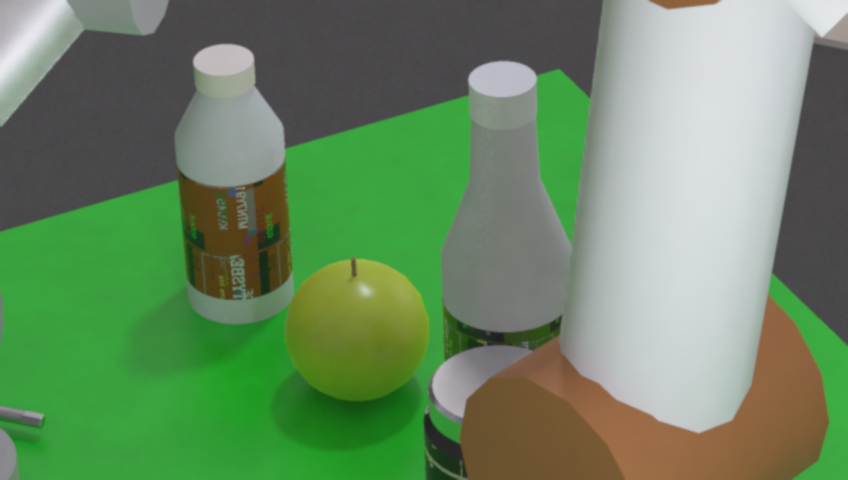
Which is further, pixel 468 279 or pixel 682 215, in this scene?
pixel 468 279

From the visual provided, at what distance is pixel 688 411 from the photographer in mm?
1379

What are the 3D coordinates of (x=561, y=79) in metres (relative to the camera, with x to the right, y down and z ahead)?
(0.078, -0.091, 1.977)

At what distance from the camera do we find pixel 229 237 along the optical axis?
5.772 ft

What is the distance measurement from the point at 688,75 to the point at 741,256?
95mm

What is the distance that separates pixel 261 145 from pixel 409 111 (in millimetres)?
1795

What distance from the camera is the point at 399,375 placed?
1.707 m

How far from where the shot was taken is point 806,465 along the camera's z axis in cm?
144.6

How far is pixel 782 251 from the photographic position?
3.303m

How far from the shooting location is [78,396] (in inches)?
68.59

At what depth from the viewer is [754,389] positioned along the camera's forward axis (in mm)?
1408

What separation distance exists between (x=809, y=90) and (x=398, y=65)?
0.424 m

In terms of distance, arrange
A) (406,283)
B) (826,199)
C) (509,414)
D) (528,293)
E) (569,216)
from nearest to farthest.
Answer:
(509,414)
(528,293)
(406,283)
(569,216)
(826,199)

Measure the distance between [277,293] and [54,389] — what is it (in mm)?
127

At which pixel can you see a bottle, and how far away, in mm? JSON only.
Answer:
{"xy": [233, 193], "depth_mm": 1744}

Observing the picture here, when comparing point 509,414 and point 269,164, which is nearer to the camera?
point 509,414

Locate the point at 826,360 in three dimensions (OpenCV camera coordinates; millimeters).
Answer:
(202, 60, 1747)

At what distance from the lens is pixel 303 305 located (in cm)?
170.5
